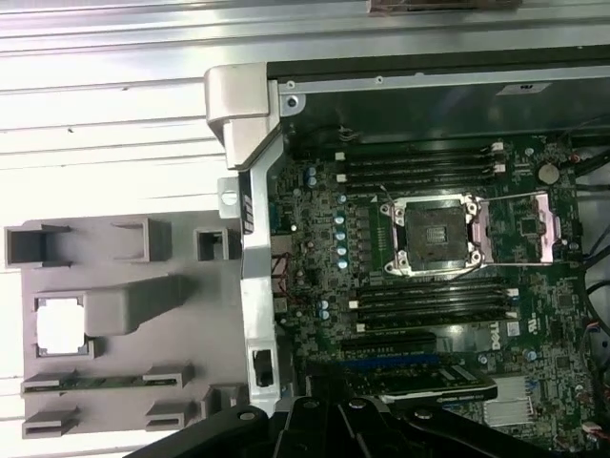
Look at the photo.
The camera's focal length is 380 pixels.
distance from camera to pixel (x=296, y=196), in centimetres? 36.0 cm.
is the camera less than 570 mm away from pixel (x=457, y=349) Yes.
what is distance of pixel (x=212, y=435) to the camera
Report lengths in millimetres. 101 mm.
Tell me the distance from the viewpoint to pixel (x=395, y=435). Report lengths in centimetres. 9.7 cm.
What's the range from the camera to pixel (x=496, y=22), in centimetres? 39.3 cm.
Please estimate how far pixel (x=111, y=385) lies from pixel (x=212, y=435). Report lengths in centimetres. 29.9 cm.
